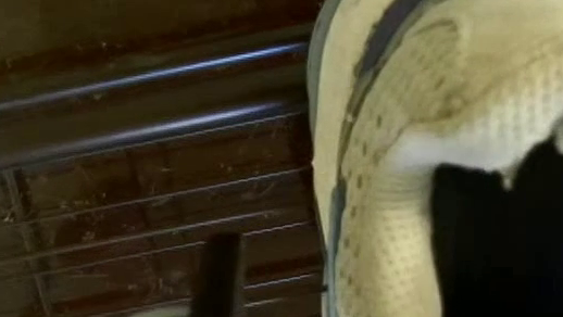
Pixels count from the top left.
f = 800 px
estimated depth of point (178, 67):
40.7 cm
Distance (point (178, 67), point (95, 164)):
20.5 cm
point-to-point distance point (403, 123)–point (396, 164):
0.8 cm
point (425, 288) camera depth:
16.0 cm
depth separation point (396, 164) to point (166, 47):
40.9 cm
